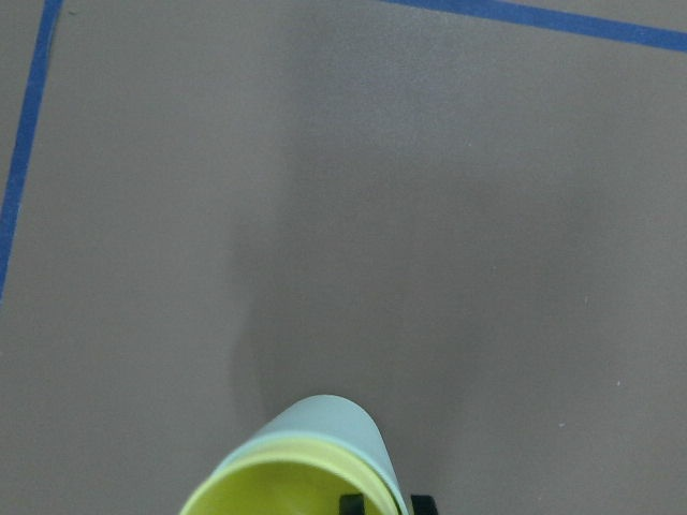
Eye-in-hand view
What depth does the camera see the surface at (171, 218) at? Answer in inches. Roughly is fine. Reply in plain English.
The distance from the camera to the surface at (171, 218) is 10 inches.

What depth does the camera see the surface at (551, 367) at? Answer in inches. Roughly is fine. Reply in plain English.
The distance from the camera to the surface at (551, 367) is 10 inches.

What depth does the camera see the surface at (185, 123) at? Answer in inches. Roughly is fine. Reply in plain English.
The distance from the camera to the surface at (185, 123) is 10 inches.

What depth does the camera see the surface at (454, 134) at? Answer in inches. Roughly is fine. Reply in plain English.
The distance from the camera to the surface at (454, 134) is 10 inches.

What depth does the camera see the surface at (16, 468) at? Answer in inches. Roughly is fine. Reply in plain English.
The distance from the camera to the surface at (16, 468) is 10 inches.

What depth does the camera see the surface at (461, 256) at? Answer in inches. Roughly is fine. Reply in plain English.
The distance from the camera to the surface at (461, 256) is 10 inches.

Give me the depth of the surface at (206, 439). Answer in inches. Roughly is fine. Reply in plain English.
Relative to the camera, the surface at (206, 439) sits at a depth of 10 inches.

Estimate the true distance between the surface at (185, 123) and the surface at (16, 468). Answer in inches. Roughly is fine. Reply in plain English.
The distance of the surface at (185, 123) from the surface at (16, 468) is about 8 inches.

